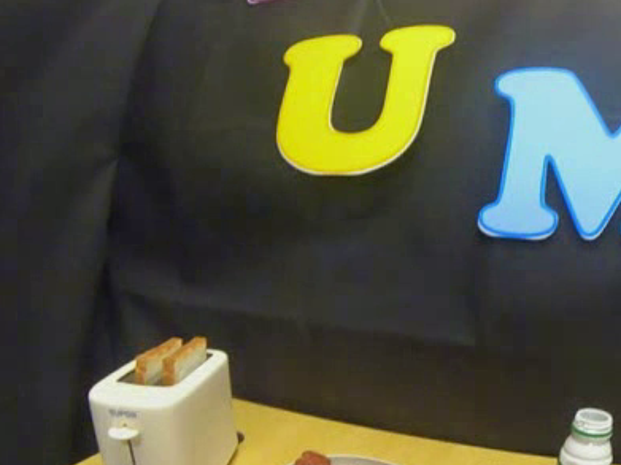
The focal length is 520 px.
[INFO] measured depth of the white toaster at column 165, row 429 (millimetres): 538
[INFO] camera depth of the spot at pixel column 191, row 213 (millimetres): 1025
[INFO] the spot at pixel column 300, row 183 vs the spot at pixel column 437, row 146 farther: spot at pixel column 300, row 183
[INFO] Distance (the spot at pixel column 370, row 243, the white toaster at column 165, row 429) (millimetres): 440
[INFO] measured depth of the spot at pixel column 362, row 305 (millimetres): 814
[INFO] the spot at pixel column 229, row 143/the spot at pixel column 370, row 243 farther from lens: spot at pixel column 229, row 143
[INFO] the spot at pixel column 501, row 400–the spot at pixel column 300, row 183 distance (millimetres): 520
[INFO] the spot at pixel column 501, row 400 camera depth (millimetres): 689
